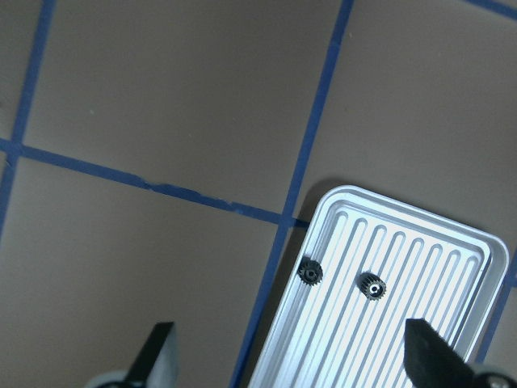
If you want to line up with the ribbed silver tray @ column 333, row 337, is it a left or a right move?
Right, judging by the image.
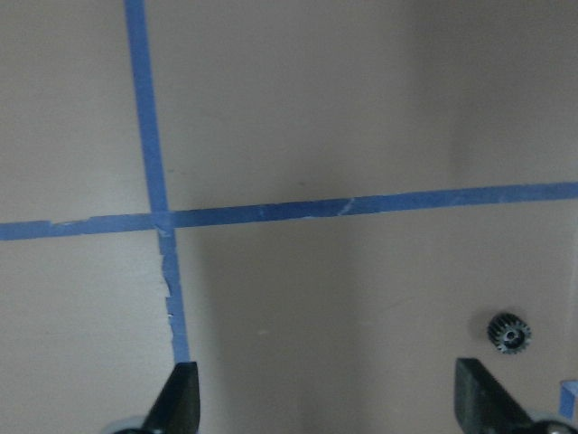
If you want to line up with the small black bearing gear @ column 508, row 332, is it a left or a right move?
Right, judging by the image.
